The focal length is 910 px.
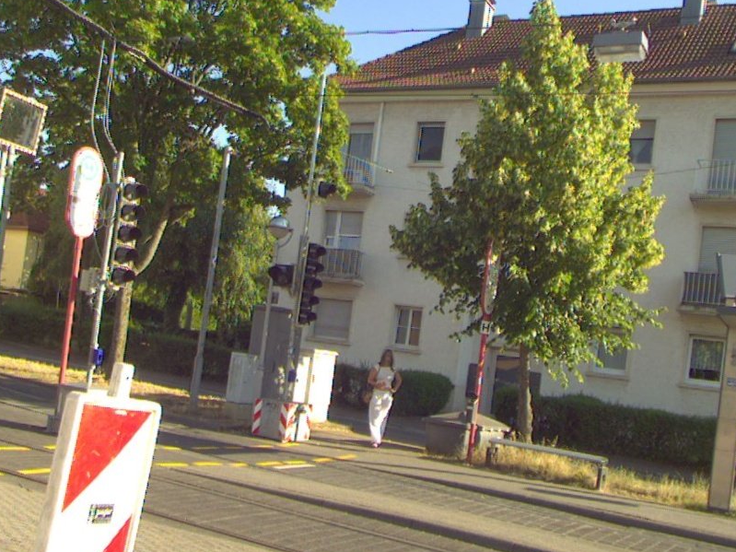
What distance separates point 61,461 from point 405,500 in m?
4.01

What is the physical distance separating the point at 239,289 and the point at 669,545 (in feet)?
113

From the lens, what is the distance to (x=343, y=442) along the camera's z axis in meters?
15.8

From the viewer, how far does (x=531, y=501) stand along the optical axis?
1213cm

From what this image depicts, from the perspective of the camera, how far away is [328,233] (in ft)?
102

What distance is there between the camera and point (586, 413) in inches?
871

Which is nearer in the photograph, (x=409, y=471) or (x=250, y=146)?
(x=409, y=471)

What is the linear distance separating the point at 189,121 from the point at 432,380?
1046 cm

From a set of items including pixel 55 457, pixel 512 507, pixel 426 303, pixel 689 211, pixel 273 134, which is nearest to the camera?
pixel 55 457

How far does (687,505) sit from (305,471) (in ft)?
18.7

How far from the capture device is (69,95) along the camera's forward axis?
71.9ft

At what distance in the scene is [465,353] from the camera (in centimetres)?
2845

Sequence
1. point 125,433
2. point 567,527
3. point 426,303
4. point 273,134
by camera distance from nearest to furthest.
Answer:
point 567,527, point 125,433, point 273,134, point 426,303

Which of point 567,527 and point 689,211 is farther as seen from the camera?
point 689,211

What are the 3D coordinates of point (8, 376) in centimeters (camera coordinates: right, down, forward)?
(-775, 208, 1912)

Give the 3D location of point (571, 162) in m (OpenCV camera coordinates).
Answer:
(3.06, -1.62, 14.02)

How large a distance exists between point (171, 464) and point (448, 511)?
10.7 feet

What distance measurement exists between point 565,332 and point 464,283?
196cm

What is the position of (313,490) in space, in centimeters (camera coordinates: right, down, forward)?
(-60, 224, 975)

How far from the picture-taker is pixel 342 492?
393 inches

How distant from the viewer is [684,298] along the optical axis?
82.4ft

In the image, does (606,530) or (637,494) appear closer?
(606,530)

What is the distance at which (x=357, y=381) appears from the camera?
82.4 feet
